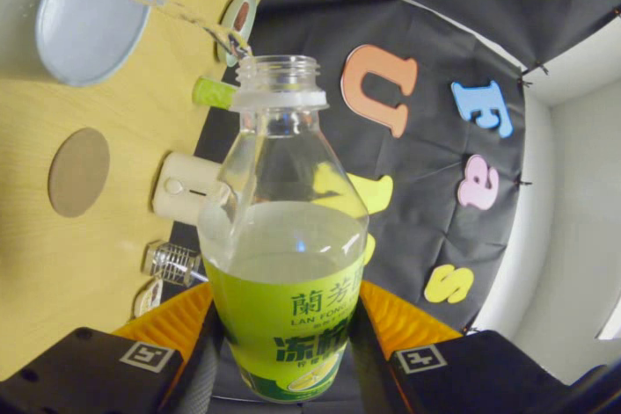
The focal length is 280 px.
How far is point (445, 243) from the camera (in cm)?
92.1
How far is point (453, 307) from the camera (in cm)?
94.1
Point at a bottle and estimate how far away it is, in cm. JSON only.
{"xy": [285, 216], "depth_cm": 8.6}
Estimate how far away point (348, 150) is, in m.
0.862
